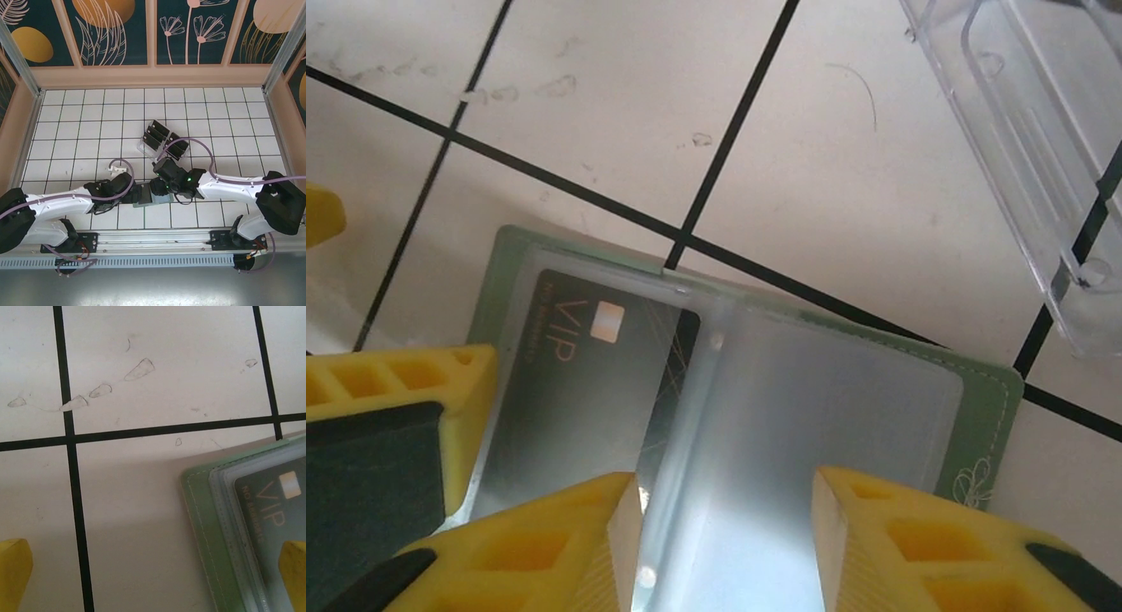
the spot at (376, 89) camera distance (centimetres): 19.3
depth at the spot at (877, 423) (centimetres): 13.7
the sage-green card holder at (988, 415) depth (centimetres): 13.0
the spot at (652, 495) depth from viewpoint (centimetres): 14.7
measured depth of the spot at (1029, 388) (centimetres): 12.8
est. distance the sage-green card holder at (988, 415) to the spot at (854, 315) (centimetres): 4.2
point-to-point distance the spot at (794, 379)–the spot at (974, 191) (centimetres): 7.0
